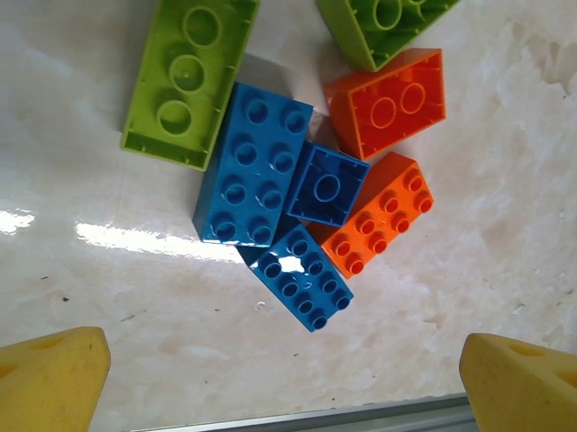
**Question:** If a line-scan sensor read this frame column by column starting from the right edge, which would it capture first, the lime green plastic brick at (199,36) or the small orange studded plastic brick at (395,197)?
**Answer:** the small orange studded plastic brick

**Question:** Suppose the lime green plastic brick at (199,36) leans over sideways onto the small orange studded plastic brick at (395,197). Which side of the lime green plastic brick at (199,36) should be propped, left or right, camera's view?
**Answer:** right

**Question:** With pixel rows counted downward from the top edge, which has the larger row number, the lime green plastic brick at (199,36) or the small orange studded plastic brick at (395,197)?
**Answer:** the small orange studded plastic brick

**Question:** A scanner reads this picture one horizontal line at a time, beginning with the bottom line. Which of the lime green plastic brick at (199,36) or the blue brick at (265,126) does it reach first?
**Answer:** the blue brick

